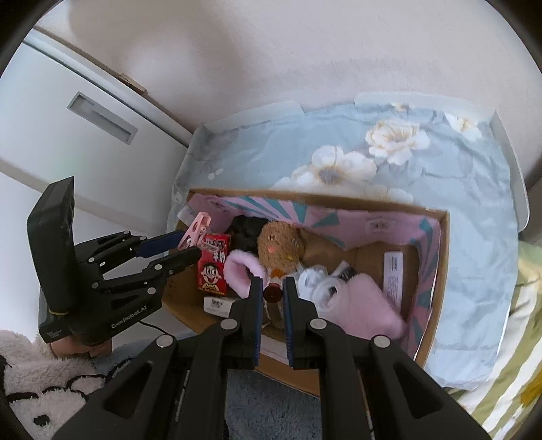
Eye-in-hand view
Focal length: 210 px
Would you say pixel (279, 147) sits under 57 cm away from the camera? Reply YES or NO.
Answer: YES
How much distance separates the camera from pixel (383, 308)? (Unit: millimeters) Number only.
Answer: 181
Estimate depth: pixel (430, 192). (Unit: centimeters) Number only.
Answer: 21.4
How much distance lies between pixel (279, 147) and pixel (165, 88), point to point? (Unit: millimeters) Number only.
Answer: 295
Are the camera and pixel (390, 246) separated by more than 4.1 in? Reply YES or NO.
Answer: YES
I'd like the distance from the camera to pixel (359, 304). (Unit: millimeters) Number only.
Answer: 193
